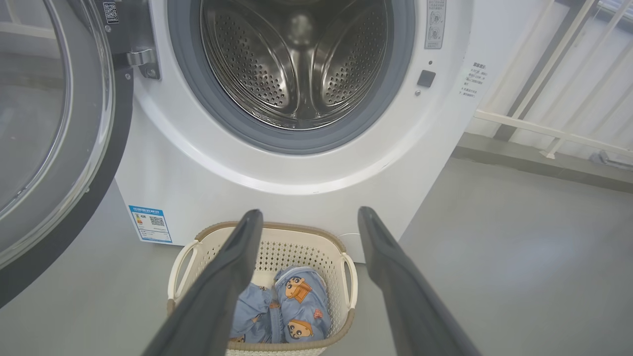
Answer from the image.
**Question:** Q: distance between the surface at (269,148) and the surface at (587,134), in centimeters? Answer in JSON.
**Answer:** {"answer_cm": 170.8}

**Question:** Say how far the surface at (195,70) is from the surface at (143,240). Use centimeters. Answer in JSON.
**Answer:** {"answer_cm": 39.3}

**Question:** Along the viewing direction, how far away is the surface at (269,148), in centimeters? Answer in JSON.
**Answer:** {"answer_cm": 41.6}

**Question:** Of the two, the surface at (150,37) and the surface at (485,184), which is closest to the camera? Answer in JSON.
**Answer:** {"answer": "surface at (150,37)"}

